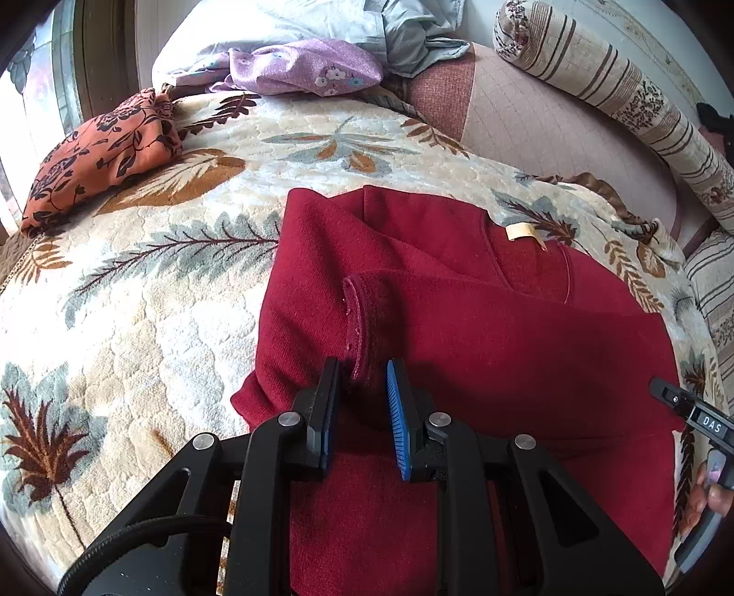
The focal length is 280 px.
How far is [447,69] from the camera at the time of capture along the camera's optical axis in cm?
33.1

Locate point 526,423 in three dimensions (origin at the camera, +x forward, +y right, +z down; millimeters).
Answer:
(127, 90, 67)

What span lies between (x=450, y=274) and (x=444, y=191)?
13.4cm

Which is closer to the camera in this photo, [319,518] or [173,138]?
[319,518]

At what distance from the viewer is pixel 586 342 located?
0.534ft

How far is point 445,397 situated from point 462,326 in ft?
0.137

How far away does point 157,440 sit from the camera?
0.101 meters

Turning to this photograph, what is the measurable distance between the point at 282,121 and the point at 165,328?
30.8cm

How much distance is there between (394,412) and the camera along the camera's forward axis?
3.71 inches

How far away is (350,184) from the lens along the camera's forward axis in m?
0.236

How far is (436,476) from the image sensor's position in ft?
0.215

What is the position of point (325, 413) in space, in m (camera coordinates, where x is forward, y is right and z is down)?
(0.084, -0.012, 0.036)

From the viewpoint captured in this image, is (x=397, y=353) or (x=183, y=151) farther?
(x=183, y=151)

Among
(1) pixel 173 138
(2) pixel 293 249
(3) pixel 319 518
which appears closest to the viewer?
(3) pixel 319 518

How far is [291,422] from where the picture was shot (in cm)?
7.8

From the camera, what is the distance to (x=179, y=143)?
0.240 meters

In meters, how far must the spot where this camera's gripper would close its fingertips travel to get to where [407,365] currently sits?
0.022

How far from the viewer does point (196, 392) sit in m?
0.121

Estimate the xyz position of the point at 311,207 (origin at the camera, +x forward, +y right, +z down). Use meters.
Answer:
(0.166, -0.032, -0.057)

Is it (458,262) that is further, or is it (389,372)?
(458,262)

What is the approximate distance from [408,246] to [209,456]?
159 mm

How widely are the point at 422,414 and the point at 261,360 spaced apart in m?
0.076

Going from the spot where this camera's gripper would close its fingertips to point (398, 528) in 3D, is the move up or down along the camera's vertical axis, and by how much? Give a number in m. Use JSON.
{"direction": "down", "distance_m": 0.068}

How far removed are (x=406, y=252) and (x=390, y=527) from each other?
15.4 cm

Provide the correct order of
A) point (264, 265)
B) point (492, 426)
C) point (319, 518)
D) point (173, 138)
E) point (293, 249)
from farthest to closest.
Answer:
1. point (173, 138)
2. point (264, 265)
3. point (293, 249)
4. point (492, 426)
5. point (319, 518)

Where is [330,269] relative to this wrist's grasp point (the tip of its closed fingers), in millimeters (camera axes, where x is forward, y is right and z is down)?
(20, -17, -51)

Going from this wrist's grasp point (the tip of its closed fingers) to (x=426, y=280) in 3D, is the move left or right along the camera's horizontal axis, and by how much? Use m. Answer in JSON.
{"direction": "right", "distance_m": 0.037}
